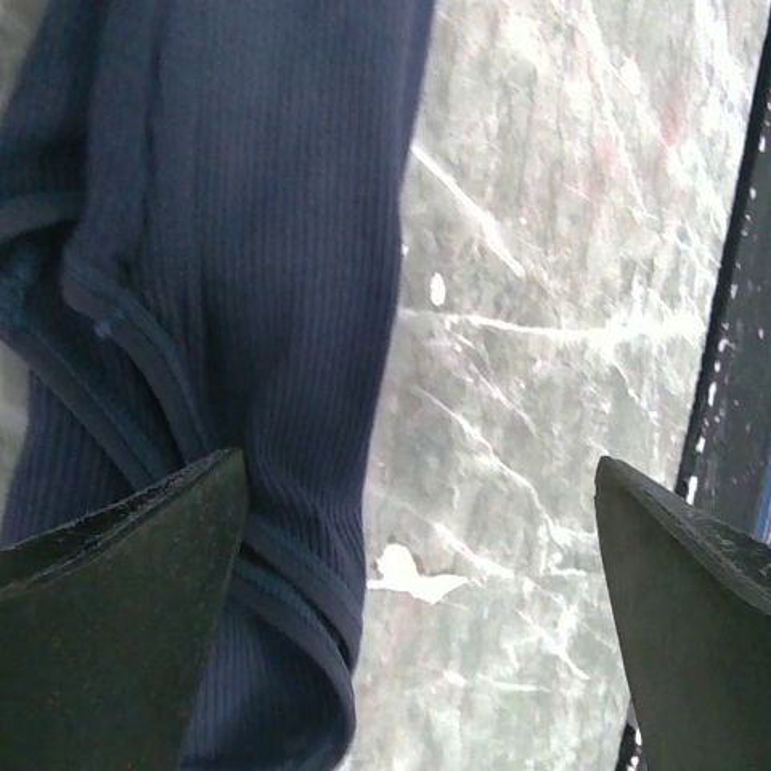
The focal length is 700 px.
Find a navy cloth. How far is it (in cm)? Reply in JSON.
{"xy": [182, 236], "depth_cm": 13.6}
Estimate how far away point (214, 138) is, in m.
0.136
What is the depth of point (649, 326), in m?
0.254
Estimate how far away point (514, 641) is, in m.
0.233
